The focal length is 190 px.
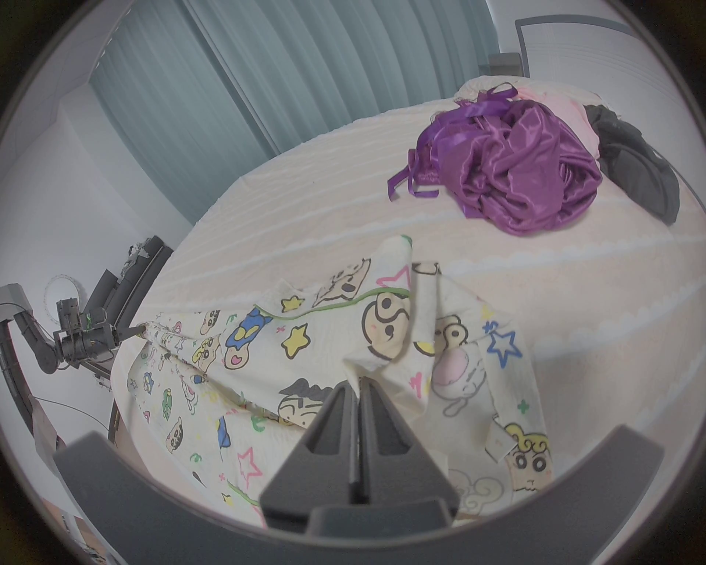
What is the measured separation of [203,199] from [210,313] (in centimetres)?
209.3

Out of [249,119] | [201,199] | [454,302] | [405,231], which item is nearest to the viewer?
[454,302]

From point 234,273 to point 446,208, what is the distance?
12.72 inches

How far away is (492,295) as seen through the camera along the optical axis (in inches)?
4.87

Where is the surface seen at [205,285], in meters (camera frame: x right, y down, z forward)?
(-0.286, 0.005, 0.314)

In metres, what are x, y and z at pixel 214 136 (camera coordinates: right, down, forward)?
(-1.112, -1.180, 1.078)

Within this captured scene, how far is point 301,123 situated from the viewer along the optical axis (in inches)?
42.05

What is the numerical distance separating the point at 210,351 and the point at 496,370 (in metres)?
0.264

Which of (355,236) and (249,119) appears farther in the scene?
(249,119)

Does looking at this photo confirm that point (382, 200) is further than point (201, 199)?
No

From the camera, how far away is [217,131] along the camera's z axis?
105.2 cm

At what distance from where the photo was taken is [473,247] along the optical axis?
154 millimetres

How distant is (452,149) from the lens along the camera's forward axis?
163mm

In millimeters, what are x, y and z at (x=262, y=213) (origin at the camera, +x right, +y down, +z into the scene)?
(-214, -164, 413)

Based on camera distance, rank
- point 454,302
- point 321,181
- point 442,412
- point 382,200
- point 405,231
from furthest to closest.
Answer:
1. point 321,181
2. point 382,200
3. point 405,231
4. point 454,302
5. point 442,412

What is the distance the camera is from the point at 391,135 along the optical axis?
441 mm

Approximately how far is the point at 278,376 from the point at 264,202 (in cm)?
47.1

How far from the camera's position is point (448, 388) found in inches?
4.02

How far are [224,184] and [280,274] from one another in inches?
73.86

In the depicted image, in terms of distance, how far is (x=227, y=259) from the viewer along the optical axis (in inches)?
13.30

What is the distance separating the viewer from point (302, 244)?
25.0cm

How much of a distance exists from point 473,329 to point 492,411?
53mm

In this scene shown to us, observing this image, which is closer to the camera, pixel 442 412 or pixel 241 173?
pixel 442 412
